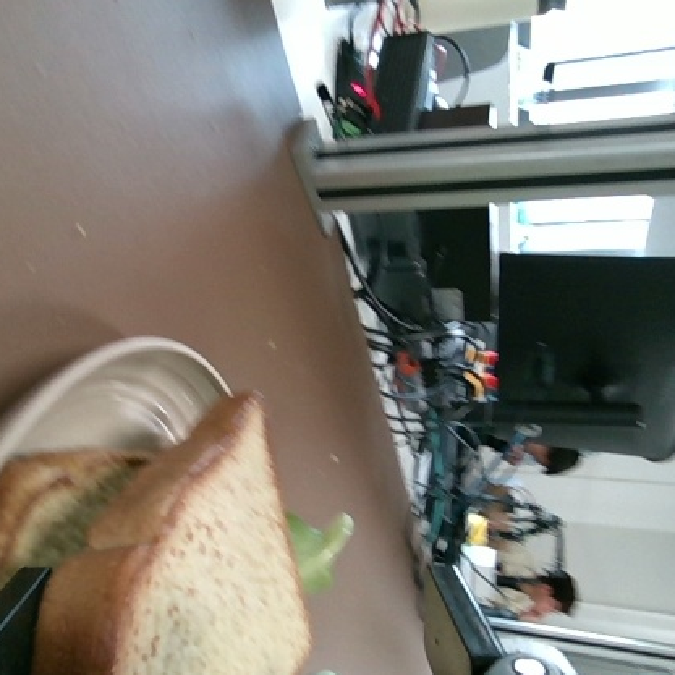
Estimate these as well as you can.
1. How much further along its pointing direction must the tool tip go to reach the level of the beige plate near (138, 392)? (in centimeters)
Something like 8.0 centimeters.
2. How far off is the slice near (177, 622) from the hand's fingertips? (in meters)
I'd put it at 0.020 meters.
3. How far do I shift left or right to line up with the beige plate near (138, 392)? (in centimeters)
Should be 4.5 centimeters to the left.
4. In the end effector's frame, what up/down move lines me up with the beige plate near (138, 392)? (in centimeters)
Shift 3.6 centimeters up.
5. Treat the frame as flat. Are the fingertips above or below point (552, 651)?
In the frame, the fingertips are above point (552, 651).
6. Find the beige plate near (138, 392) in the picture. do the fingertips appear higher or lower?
The fingertips are lower in the picture.
